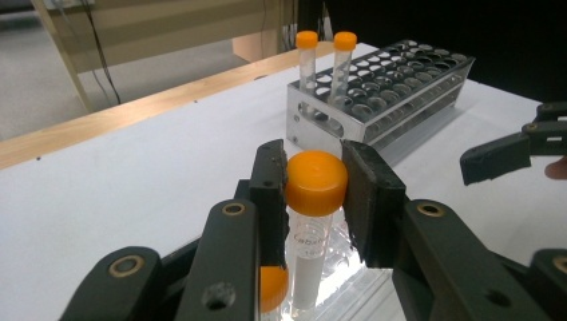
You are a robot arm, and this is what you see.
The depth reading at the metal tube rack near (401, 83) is 0.319 metres.
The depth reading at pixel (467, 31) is 0.950 metres.
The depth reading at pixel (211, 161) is 0.330 metres.
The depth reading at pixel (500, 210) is 0.280 metres.
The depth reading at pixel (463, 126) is 0.386 metres.
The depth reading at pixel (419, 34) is 1.102 metres.
